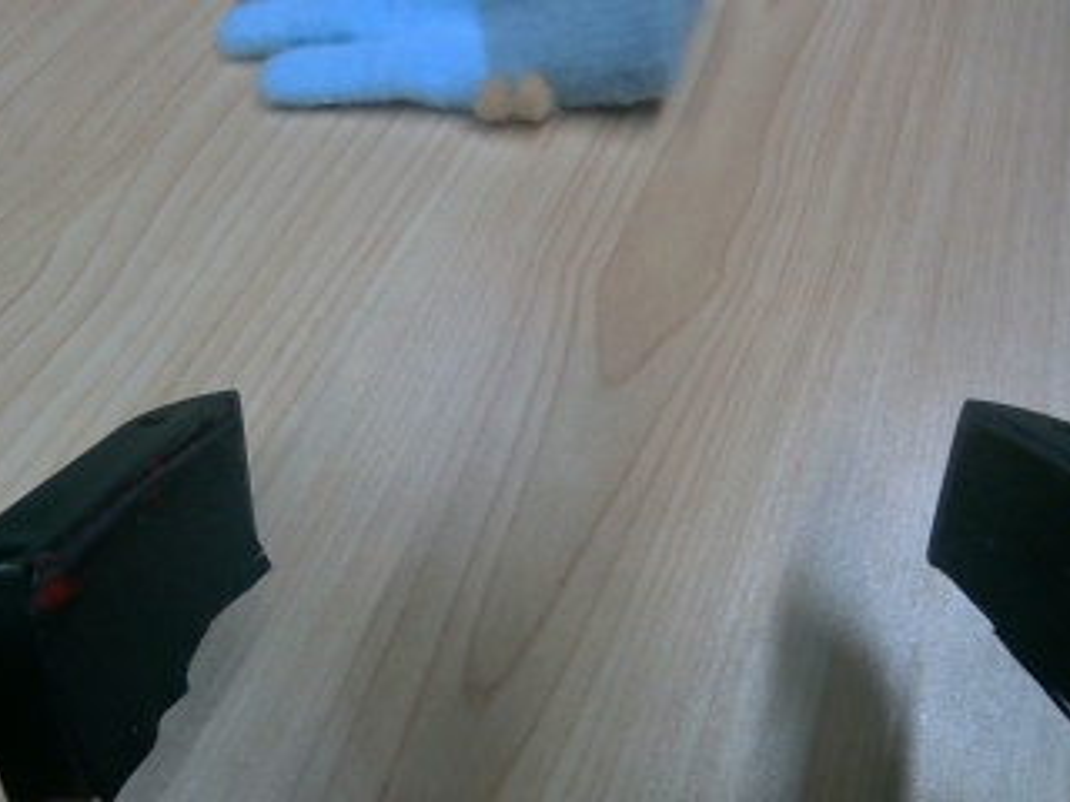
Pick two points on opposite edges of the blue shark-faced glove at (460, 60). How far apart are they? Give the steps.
Real span ≈ 10.3 cm
Endpoints: (265, 60), (680, 60)
Apparent span = 680 - 265 = 415 px
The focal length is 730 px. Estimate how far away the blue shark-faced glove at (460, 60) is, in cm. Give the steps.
Depth = focal length · real span / apparent span = 730 · 10.3 / 415 = 18.1 cm
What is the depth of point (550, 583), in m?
0.114
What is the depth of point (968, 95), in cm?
16.8
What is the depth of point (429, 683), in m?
0.108
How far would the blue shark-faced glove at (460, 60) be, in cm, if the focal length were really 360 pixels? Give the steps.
Depth = focal length · real span / apparent span = 360 · 10.3 / 415 = 8.9 cm
